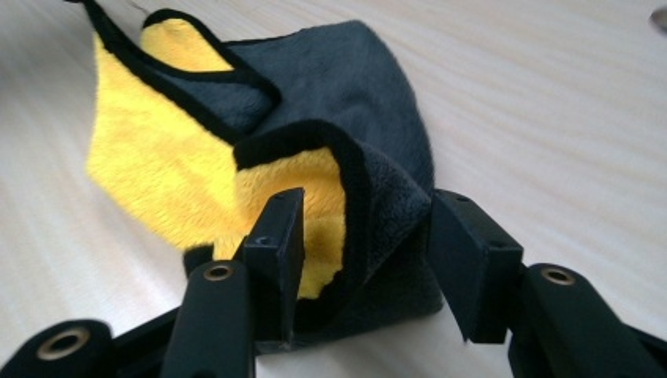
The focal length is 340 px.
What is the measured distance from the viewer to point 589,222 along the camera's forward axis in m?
0.169

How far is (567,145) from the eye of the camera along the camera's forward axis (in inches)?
7.71

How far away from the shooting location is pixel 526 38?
0.254 m

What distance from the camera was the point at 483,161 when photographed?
0.636 feet

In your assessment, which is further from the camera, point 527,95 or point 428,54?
point 428,54

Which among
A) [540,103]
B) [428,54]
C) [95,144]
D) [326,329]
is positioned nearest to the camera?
[326,329]

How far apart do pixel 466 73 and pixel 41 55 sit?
0.348 m

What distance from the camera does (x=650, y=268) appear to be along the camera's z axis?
0.154 m

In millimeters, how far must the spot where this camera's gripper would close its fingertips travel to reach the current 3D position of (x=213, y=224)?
71

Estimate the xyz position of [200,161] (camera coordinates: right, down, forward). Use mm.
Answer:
(-67, -14, 173)

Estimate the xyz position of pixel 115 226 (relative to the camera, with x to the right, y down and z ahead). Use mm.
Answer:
(-121, 21, 189)

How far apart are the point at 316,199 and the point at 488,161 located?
12.5 centimetres

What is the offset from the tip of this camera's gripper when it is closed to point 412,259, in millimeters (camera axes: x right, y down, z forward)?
(19, 18, 5)

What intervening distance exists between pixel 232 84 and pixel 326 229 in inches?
5.98

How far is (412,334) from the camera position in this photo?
0.147 metres

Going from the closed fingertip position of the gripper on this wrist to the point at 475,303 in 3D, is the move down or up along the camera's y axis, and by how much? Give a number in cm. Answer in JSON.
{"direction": "down", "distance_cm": 1.7}

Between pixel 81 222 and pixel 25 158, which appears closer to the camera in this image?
pixel 81 222

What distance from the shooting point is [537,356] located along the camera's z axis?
0.200 feet

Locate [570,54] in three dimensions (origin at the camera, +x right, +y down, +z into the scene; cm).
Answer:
(16.8, -9.5, 24.0)

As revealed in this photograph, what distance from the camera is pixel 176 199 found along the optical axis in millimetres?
161

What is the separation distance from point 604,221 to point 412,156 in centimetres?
10.2

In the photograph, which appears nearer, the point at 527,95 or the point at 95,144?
the point at 95,144

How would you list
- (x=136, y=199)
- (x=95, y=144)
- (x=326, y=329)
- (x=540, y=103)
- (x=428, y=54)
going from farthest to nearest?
(x=428, y=54) → (x=540, y=103) → (x=95, y=144) → (x=136, y=199) → (x=326, y=329)

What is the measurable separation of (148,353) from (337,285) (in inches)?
1.98

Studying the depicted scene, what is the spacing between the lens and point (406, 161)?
162 mm

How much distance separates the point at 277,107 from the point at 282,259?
0.163 meters

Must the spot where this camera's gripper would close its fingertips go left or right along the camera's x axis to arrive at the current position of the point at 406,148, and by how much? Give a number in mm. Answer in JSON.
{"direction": "right", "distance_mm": 27}
